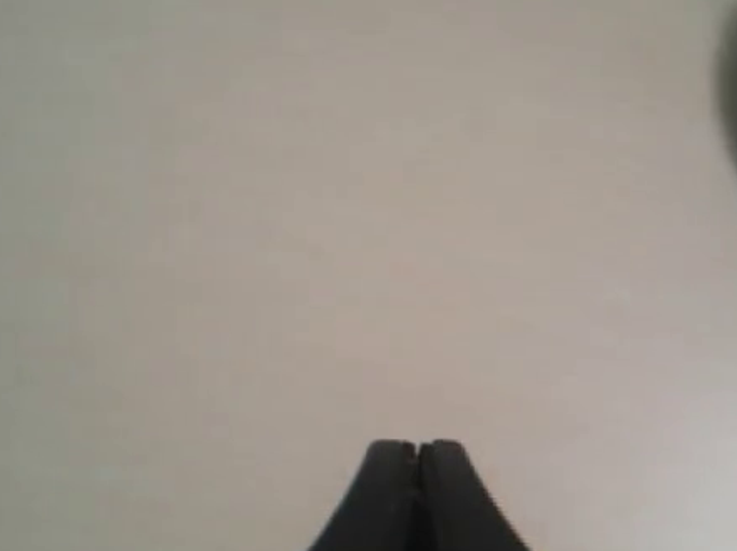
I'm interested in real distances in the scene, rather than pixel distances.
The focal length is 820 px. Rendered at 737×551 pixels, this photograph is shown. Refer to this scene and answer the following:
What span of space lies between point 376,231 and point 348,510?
12.70 inches

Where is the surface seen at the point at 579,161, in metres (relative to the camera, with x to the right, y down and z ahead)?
(0.116, -0.063, 0.448)

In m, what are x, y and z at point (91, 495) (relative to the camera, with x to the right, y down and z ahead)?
(-0.119, 0.095, 0.366)

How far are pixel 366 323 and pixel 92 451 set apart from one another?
135 millimetres

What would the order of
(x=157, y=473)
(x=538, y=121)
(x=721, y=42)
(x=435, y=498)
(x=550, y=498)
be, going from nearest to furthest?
(x=435, y=498) < (x=157, y=473) < (x=550, y=498) < (x=538, y=121) < (x=721, y=42)

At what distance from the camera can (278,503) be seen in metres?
0.384

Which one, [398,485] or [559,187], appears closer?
[398,485]

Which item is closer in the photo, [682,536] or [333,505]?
[333,505]

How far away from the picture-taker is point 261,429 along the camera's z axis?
1.269 ft

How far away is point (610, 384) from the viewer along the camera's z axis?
434mm

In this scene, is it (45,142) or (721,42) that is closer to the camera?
(45,142)

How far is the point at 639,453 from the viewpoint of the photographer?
0.433 meters

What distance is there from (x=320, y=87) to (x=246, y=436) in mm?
175

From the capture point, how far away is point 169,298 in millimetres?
384

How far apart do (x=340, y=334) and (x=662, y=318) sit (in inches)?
7.15

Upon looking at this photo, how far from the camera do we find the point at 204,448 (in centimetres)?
38.0

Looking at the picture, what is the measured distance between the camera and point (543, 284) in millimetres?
432

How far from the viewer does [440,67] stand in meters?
0.435

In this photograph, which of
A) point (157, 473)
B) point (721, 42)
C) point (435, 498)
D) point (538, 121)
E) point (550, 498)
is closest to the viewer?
point (435, 498)

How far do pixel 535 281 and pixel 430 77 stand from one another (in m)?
0.121

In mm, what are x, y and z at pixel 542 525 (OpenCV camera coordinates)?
(88, 127, 415)

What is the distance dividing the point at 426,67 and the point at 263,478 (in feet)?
0.734

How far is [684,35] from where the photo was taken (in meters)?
0.477
